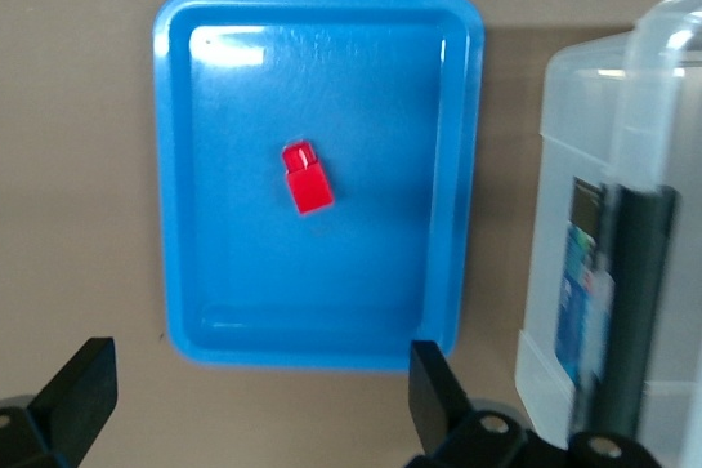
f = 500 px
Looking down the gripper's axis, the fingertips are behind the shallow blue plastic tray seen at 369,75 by 274 mm.
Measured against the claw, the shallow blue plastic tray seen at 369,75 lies right.
